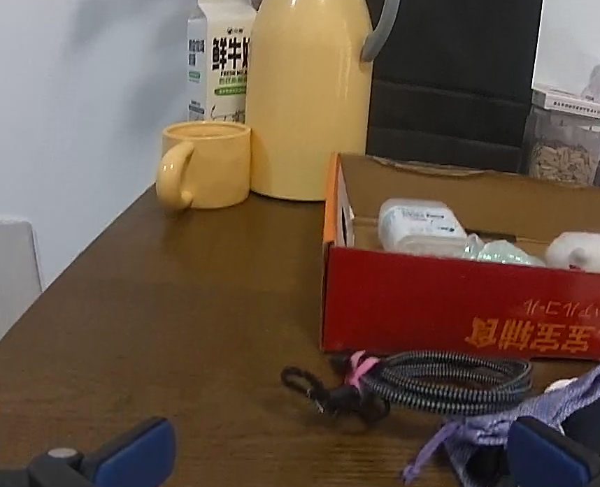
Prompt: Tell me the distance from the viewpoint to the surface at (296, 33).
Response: The depth is 51 cm.

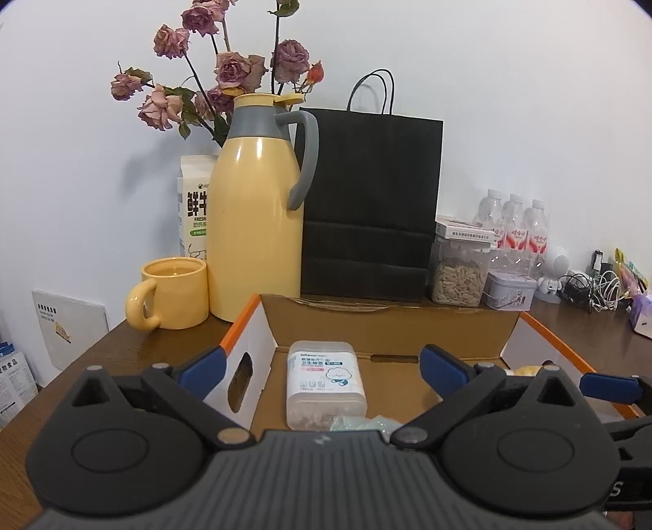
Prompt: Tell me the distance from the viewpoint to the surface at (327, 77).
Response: The depth is 54 cm.

